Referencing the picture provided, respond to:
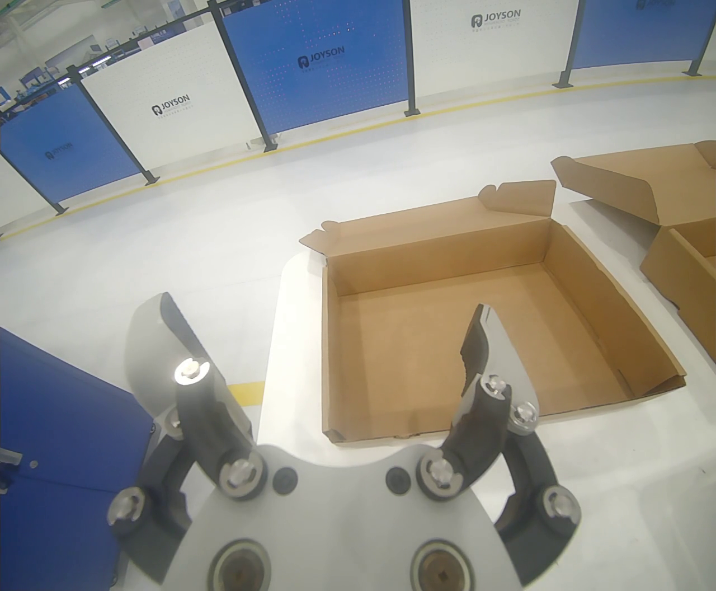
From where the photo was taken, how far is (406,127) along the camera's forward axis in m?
2.494

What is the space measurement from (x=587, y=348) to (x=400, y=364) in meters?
0.212

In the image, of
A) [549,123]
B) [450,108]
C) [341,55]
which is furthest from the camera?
[450,108]

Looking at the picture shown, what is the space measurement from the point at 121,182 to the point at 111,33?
1.543 meters

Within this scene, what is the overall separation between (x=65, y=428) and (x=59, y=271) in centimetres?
230.7

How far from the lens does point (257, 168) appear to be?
2.640 meters

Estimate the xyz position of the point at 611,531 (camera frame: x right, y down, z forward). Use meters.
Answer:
(0.221, 0.198, 0.193)

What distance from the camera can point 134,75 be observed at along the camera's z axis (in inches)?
88.03

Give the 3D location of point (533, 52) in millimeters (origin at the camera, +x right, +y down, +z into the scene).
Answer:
(1704, -2216, 2227)

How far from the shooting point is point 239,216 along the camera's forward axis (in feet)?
6.935

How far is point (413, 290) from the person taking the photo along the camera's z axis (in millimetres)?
395

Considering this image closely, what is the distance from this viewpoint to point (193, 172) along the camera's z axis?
9.685ft

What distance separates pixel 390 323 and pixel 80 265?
118.88 inches

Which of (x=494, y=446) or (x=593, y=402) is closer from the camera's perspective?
(x=494, y=446)

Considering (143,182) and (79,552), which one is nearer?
(79,552)

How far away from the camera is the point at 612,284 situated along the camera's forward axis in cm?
26.3

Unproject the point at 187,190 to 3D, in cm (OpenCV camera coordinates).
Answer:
(-163.6, -107.0, 267.0)

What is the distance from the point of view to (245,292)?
1560 mm

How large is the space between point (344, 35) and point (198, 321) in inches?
100.60

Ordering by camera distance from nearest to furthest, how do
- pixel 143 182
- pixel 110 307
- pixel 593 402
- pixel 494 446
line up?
pixel 494 446 < pixel 593 402 < pixel 110 307 < pixel 143 182

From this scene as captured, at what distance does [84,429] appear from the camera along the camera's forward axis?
32.35 inches

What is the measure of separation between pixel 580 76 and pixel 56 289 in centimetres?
517.5

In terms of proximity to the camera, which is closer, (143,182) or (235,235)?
(235,235)
